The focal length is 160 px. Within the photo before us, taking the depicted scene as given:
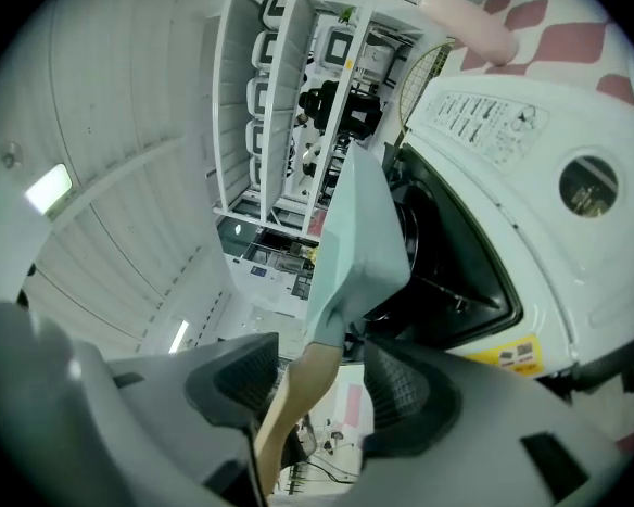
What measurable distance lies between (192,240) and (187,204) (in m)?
0.65

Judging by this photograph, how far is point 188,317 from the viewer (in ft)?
8.68

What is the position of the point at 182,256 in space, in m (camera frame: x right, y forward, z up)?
(-2.163, 2.266, -0.040)

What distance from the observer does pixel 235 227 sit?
5693 millimetres

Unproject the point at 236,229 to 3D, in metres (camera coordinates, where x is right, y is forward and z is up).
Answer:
(-2.927, 5.652, 0.872)

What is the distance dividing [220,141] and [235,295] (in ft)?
13.16

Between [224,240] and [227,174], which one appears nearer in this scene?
[227,174]

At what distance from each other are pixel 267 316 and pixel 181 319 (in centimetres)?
199.5

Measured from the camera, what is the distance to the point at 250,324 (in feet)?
12.54

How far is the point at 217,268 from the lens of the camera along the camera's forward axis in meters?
3.35

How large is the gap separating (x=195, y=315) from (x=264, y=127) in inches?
143.25

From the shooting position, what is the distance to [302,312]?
405.8 centimetres

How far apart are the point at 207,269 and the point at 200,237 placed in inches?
30.68

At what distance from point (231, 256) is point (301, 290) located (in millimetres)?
2416

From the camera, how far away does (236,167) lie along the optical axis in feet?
4.69

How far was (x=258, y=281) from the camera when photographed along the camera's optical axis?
178.35 inches

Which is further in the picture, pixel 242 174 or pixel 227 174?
pixel 242 174

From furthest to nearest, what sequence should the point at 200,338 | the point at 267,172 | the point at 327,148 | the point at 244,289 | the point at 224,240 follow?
the point at 224,240 > the point at 244,289 > the point at 200,338 > the point at 267,172 > the point at 327,148

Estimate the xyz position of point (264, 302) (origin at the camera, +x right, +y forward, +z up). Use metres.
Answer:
(-1.399, 4.172, -1.286)

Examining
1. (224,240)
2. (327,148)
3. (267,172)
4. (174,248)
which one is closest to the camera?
(327,148)

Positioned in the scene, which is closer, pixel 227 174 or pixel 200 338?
pixel 227 174

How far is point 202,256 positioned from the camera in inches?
106.37

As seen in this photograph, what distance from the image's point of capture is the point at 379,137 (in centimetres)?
113.6
